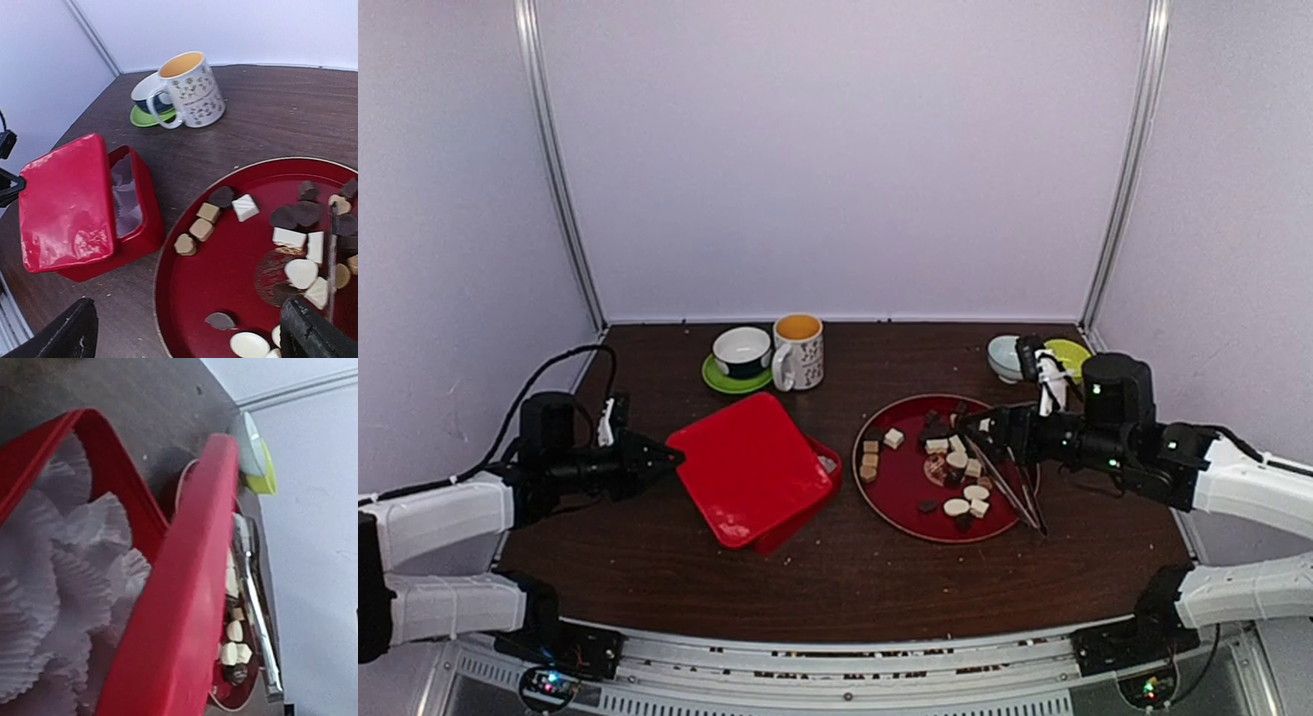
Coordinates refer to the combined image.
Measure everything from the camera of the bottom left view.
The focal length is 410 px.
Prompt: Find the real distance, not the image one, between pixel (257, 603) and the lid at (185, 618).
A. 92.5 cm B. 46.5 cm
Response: B. 46.5 cm

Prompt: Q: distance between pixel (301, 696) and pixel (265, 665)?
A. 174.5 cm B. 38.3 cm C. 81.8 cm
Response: B. 38.3 cm

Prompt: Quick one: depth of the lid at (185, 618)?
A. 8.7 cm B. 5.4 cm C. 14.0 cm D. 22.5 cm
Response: A. 8.7 cm

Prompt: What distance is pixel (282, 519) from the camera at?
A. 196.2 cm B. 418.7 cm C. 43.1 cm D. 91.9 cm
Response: D. 91.9 cm

